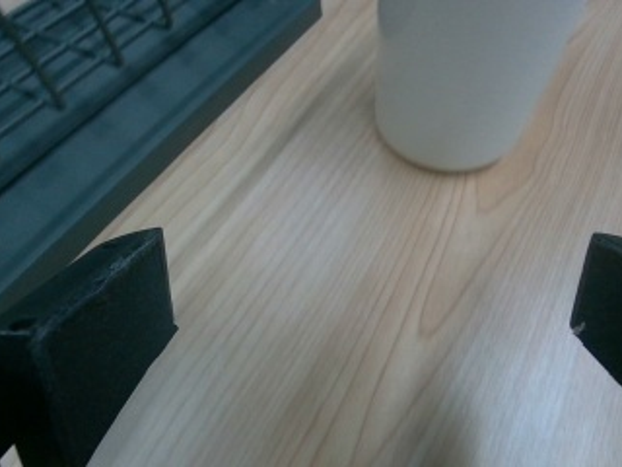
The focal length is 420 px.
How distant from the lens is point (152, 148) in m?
0.18

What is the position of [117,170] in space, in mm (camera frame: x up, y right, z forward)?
(26, -78, 174)

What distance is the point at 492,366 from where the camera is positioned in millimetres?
135

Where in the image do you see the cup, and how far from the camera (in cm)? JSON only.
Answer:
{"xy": [465, 78], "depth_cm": 13.6}

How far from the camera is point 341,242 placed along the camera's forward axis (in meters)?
0.17

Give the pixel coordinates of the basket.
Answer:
[67,117]

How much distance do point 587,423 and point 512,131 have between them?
0.345 feet

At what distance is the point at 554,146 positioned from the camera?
0.18 m

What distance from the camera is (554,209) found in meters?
0.17

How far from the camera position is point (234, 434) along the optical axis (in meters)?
0.13

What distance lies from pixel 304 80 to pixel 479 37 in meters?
0.11

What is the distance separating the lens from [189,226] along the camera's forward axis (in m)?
0.17

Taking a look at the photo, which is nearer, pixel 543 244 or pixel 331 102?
pixel 543 244

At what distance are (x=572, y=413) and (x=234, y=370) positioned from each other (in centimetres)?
10.8

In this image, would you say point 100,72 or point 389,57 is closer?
point 389,57

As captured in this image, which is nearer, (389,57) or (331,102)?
(389,57)

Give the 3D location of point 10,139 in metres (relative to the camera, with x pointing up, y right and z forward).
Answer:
(0.037, -0.117, 0.169)

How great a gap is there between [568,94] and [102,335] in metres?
0.22

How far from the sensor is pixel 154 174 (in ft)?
0.61
